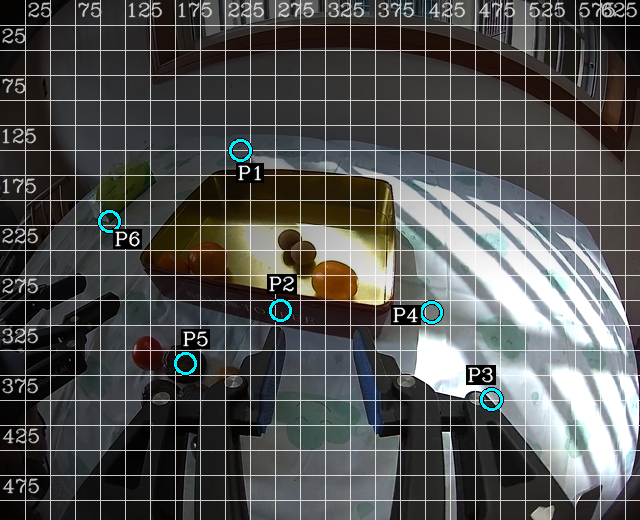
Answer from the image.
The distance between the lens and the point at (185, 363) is 163 millimetres.
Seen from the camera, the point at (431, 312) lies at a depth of 212 millimetres.
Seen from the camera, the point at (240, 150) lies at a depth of 461 millimetres.
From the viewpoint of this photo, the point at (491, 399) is 151 millimetres away.
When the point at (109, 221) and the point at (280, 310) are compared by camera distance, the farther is the point at (109, 221).
